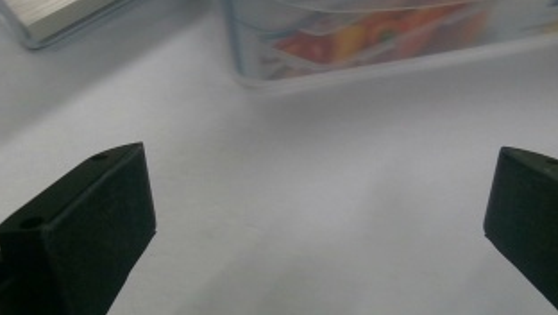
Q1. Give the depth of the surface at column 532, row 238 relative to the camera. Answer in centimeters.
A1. 8.2

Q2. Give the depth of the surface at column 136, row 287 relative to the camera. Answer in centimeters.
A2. 13.2

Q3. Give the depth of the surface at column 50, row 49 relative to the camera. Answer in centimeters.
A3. 20.0

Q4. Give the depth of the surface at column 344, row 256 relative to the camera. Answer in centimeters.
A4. 13.4

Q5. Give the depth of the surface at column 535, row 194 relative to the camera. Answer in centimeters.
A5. 8.1

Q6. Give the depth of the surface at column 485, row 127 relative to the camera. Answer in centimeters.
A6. 16.2

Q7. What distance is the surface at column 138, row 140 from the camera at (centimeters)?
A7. 16.6

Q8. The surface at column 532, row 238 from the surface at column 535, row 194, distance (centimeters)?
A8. 1.0

